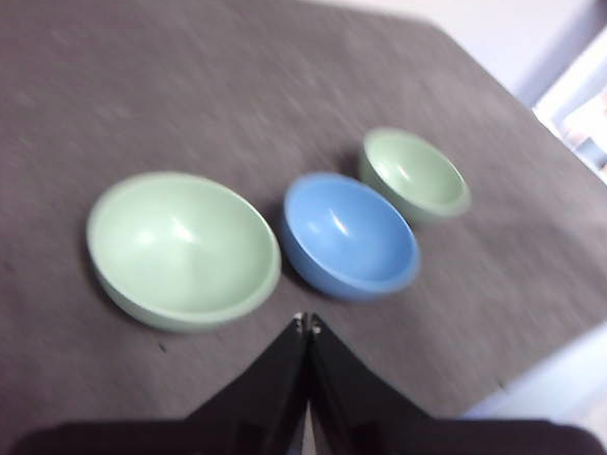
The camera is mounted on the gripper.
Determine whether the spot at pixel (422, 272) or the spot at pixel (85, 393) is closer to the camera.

the spot at pixel (85, 393)

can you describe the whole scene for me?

three empty bowls sit in a rough row on a dark brownish-grey surface, with a blue one between two pale green ones. the dark tips of a gripper poke in at the bottom, and there's a lighter area past the edge of the surface on the right. the picture is a bit blurry.

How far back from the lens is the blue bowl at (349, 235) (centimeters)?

49.6 cm

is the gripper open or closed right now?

it looks closed

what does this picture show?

it shows two pale green bowls and a blue bowl on a dark surface, with a black gripper at the bottom edge.

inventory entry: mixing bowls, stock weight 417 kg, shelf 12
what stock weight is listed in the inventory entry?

the listed stock weight is 417 kg.

